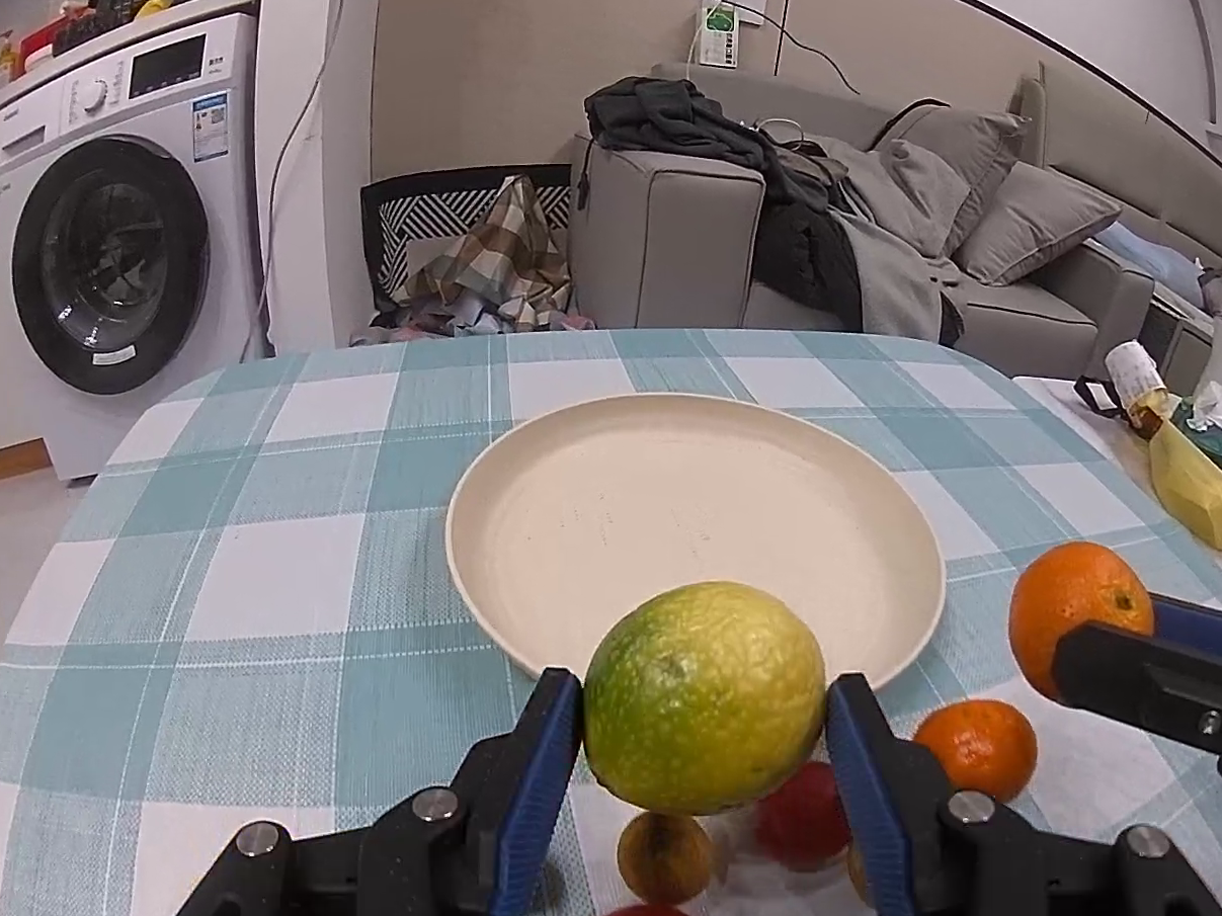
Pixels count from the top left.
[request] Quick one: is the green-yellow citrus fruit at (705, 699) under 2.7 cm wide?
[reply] No
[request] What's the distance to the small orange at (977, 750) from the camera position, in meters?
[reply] About 0.156 m from the camera.
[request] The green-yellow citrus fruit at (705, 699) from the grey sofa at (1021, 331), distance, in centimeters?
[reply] Somewhere around 137.0 cm.
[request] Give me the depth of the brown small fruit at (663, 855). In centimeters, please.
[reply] Approximately 13.8 cm.
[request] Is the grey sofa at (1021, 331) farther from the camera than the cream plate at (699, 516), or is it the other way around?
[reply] The grey sofa, it's more distant.
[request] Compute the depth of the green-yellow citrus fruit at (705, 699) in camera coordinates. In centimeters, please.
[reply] 10.4 cm or so.
